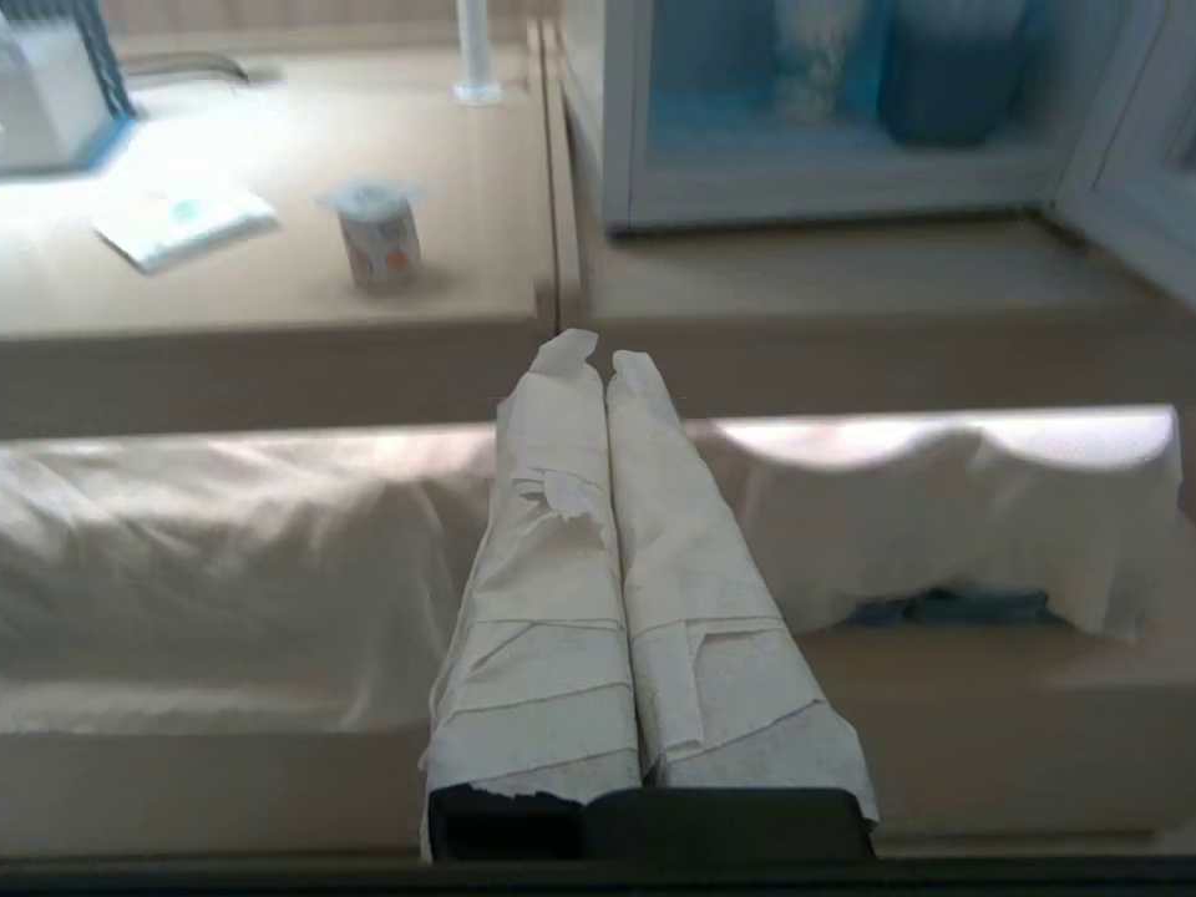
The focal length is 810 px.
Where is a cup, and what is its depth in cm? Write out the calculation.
Location: (378, 234)
Endpoints: (362, 182), (405, 281)
Apparent size = √((405 − 362)² + (281 − 182)²) = 108 px
Physical size ≈ 7.5 cm
Distance = focal length × physical size ÷ apparent size = 810 × 7.5 ÷ 108 = 56.2 cm
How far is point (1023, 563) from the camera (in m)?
0.87
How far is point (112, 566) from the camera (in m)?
0.89
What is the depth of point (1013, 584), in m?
0.90
